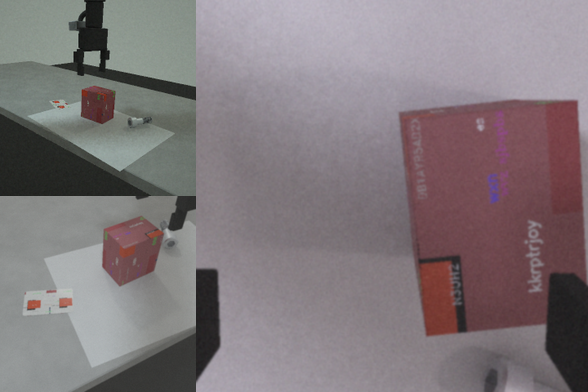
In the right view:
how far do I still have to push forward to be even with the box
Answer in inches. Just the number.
2.3
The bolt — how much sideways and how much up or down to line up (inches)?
2.8 right / 3.9 down
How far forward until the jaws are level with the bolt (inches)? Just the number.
4.8
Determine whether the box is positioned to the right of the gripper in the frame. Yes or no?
Yes
